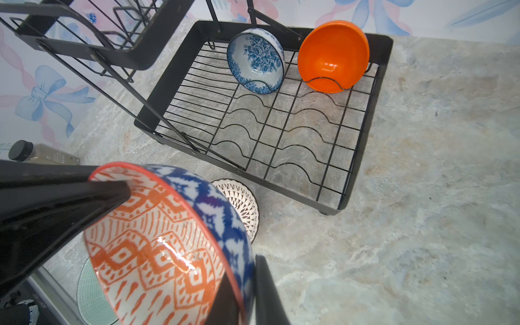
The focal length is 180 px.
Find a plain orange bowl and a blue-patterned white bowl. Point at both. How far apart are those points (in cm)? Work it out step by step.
Plain orange bowl: at (334, 52), depth ~ 31.1 cm
Blue-patterned white bowl: at (255, 51), depth ~ 36.4 cm
Offset in the image plane ~ 13.8 cm
Depth offset = 36.4 - 31.1 = 5.3 cm
Total distance = sqrt(offset in the image plane**2 + depth offset**2) = sqrt(13.8**2 + 5.3**2) = 14.8 cm
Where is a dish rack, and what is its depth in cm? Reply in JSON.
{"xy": [288, 138], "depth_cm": 34.7}
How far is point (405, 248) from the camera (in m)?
0.256
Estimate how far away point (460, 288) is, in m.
0.231
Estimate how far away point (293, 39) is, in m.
0.358
